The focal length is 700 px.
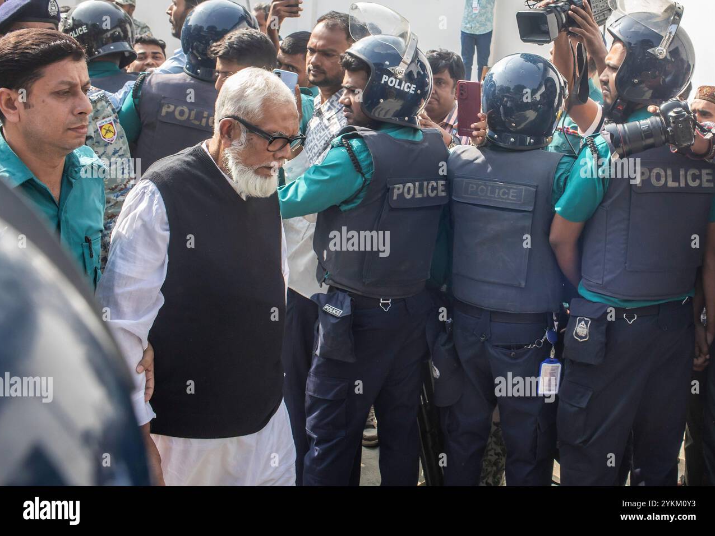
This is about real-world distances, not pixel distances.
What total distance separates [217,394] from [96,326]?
176cm

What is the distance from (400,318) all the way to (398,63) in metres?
1.12

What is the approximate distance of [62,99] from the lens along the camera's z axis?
2.16 m

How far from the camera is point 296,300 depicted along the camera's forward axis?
3425mm

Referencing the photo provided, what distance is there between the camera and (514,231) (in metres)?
2.96

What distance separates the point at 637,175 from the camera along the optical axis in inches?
110

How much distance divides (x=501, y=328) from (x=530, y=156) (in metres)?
0.75

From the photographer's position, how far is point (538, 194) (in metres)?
2.93

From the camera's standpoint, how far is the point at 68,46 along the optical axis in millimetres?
2163

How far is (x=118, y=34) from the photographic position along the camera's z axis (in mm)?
3937

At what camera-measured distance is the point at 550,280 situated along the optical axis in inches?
119

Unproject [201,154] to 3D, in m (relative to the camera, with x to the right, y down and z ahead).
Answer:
(-0.50, -0.36, 2.20)

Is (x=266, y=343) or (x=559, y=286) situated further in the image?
(x=559, y=286)

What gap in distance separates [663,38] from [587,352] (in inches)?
54.2

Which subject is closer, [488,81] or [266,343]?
[266,343]

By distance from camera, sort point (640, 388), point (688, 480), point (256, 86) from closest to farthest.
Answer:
point (256, 86), point (640, 388), point (688, 480)

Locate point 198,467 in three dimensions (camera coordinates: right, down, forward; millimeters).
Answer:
(-521, 652, 2275)

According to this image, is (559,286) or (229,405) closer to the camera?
(229,405)

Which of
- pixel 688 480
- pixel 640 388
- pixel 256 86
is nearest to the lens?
pixel 256 86

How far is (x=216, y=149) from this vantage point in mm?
2275

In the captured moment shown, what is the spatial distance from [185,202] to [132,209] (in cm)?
16

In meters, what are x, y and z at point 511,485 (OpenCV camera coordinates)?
(0.68, 0.96, 3.07)

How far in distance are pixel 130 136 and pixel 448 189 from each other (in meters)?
1.75
